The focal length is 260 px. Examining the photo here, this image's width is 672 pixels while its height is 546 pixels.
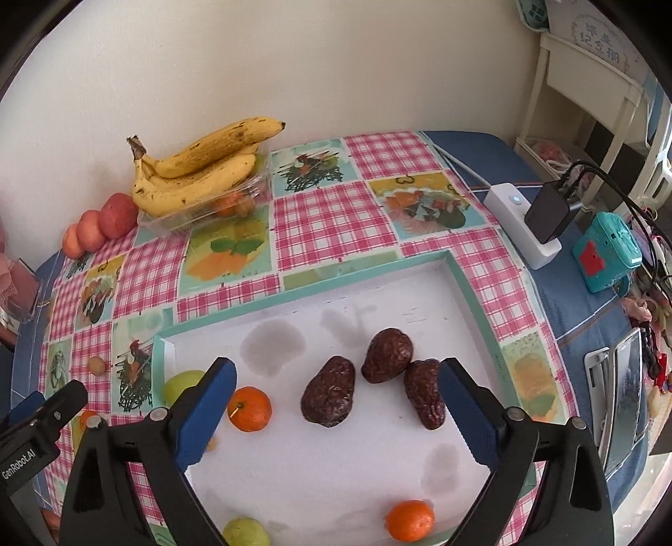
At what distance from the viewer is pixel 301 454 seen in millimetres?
171

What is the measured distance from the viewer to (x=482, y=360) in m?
0.189

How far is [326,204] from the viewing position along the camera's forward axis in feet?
0.968

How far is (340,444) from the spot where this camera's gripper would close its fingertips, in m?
0.095

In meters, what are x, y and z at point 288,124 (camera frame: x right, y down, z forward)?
(-0.072, -0.257, 0.341)

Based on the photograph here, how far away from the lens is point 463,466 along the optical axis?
0.152 m

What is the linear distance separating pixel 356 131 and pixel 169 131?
12.20 inches

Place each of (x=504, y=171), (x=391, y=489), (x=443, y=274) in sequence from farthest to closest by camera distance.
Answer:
(x=504, y=171), (x=443, y=274), (x=391, y=489)

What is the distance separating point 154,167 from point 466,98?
51.0cm

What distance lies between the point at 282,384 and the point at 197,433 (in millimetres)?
134

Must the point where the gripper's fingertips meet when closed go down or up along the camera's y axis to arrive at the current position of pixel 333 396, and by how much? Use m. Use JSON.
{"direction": "down", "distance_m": 0.037}

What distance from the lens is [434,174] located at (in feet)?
1.034

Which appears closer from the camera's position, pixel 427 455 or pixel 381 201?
pixel 427 455

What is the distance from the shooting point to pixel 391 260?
0.244 m

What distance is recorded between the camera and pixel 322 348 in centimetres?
21.2

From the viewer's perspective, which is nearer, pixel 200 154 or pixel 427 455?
pixel 427 455

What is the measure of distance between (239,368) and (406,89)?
1.482 feet

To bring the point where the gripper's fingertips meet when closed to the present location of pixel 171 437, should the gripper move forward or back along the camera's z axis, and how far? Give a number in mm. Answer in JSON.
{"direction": "back", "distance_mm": 72}

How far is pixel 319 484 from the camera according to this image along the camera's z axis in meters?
0.158

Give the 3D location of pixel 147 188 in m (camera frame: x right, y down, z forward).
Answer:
(-0.229, -0.122, 0.237)

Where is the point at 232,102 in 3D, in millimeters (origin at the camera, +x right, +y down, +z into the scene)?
(-152, -276, 286)

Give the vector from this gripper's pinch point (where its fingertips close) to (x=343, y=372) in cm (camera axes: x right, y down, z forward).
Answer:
(0.5, 2.4, 5.0)

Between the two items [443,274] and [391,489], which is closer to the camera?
[391,489]

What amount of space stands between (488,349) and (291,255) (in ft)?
0.667

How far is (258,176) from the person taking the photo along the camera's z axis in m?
0.247

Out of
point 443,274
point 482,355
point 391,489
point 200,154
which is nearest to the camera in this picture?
point 391,489

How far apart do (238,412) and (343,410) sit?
77 mm
